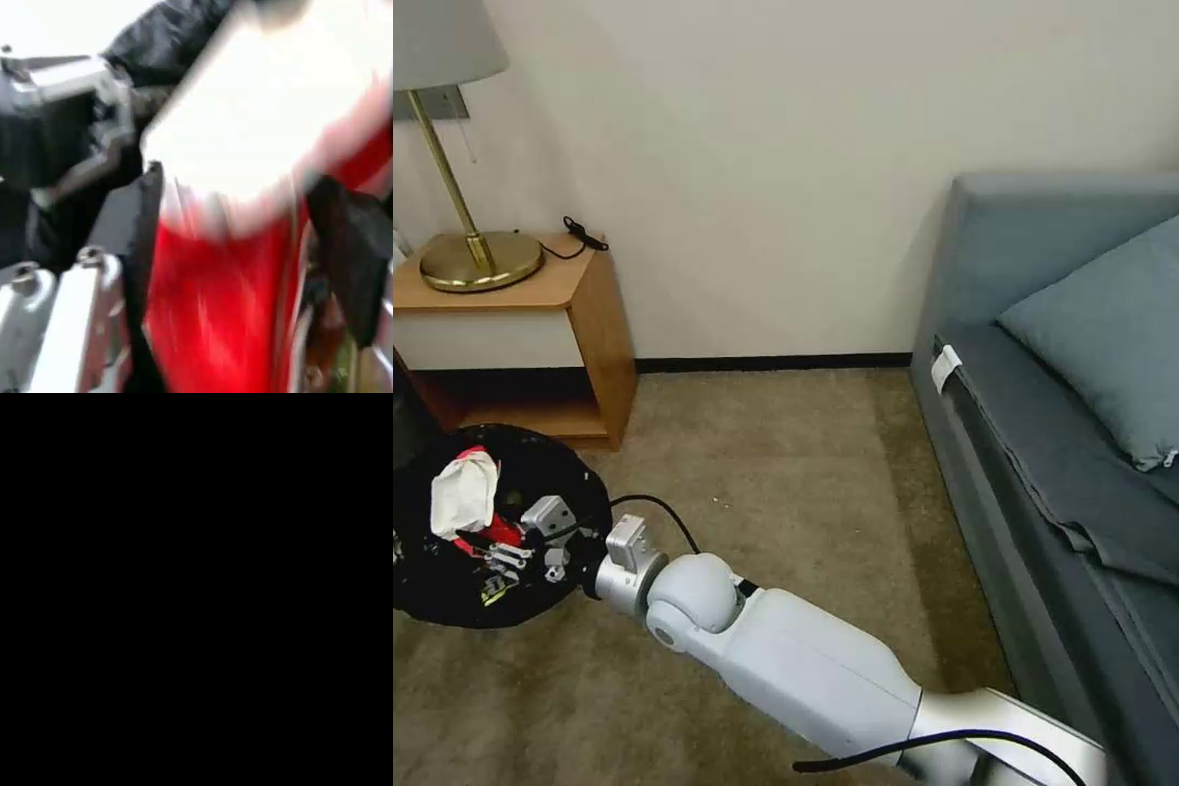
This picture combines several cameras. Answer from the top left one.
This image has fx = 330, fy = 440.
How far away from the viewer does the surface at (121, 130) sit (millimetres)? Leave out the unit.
207
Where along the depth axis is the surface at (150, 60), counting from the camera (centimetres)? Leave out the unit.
20.2
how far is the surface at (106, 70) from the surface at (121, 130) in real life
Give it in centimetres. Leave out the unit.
2.8
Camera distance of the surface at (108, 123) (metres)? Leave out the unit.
0.206
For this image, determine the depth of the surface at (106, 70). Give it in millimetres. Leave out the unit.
197
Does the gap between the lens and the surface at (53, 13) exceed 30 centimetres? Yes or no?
yes
